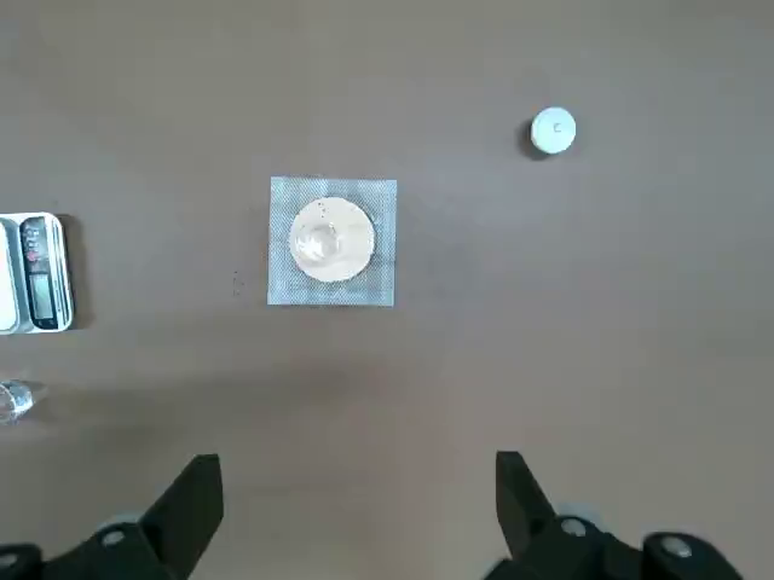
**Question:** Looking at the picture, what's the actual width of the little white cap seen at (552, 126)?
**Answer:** 5.0 cm

